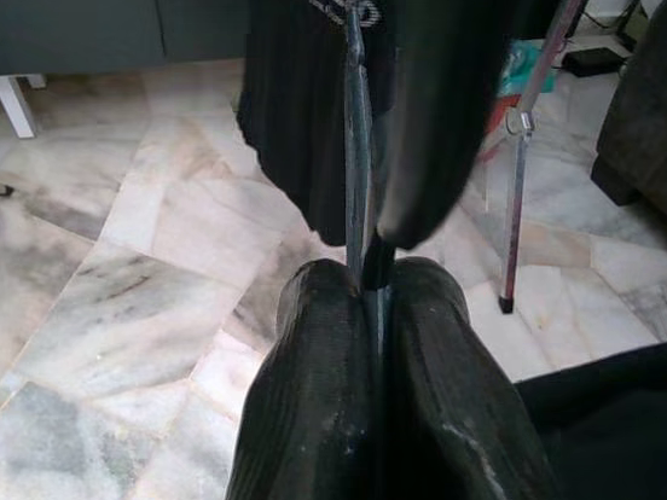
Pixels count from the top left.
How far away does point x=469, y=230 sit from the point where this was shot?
112.8 cm
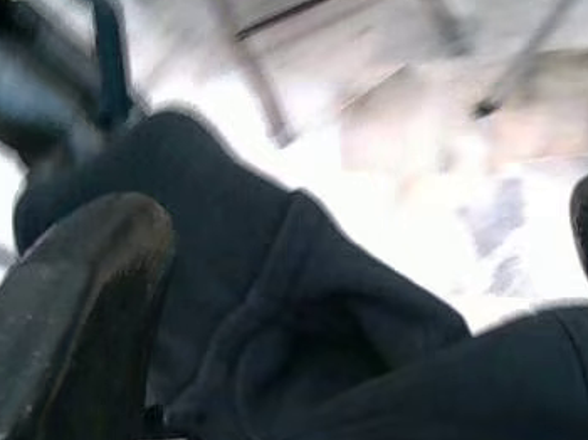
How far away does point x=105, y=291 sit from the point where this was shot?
7.1 cm
